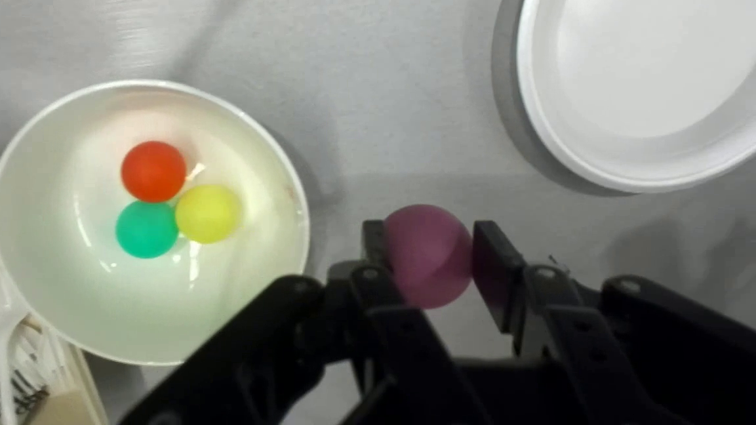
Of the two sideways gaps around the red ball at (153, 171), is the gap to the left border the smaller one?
Yes
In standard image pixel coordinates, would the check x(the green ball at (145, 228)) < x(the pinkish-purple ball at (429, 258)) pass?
Yes
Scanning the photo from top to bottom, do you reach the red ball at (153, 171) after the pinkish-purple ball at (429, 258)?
No
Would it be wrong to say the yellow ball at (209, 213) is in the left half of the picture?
No
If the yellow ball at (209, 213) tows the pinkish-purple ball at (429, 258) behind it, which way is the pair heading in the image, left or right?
Left
